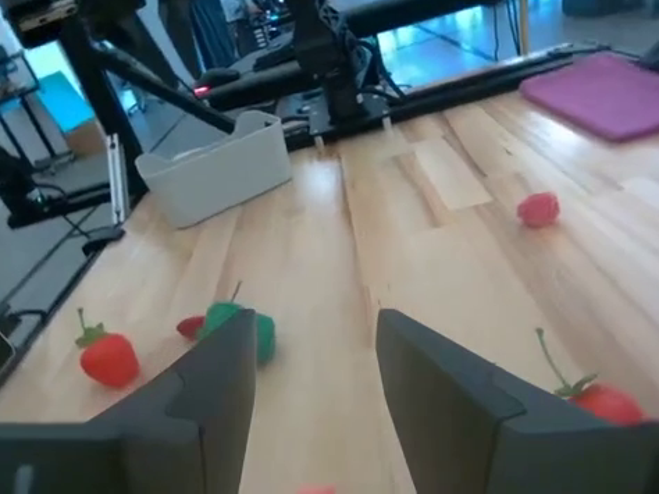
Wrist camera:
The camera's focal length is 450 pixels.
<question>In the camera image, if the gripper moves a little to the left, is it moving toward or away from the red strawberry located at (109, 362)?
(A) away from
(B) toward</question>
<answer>(B)</answer>
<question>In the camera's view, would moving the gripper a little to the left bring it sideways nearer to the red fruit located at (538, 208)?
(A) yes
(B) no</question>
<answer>(B)</answer>
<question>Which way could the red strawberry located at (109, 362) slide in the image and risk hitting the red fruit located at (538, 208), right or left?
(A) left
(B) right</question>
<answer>(B)</answer>
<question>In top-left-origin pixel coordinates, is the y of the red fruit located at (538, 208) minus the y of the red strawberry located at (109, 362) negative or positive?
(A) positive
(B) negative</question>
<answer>(B)</answer>
